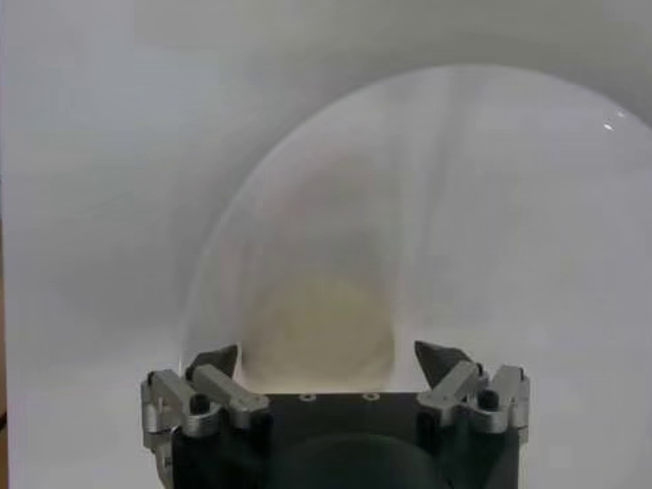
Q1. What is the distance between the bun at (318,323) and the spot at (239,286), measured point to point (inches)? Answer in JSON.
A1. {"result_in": 1.9}

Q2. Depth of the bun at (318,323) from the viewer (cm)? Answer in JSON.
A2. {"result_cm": 24.0}

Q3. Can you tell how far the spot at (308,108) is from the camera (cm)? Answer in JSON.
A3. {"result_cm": 24.1}

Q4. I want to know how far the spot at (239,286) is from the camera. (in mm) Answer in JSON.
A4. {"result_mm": 226}

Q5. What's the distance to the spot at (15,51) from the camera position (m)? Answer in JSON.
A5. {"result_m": 0.222}

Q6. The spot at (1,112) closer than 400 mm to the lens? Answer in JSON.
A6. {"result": true}

